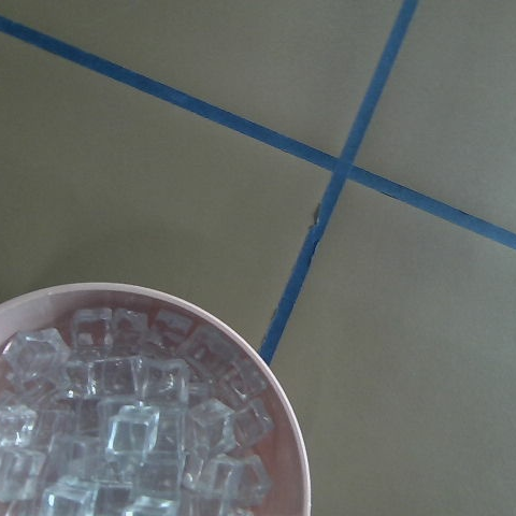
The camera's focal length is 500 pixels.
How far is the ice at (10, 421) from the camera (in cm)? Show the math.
True size ≈ 2.0 cm
Opposite edges: (10, 405), (10, 444)
Size in the image = 444 - 405 = 39 px
Distance from the camera = focal length · true size / size in the image = 500 · 2.0 / 39 = 25.6 cm
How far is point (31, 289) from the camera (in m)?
0.331
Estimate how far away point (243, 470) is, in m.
0.281
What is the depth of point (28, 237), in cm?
33.2
